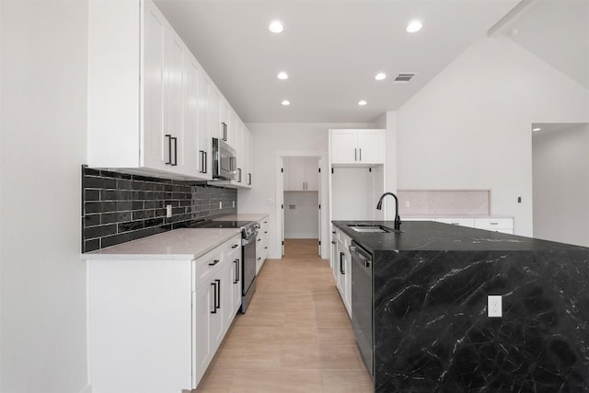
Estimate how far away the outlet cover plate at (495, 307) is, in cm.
149.8
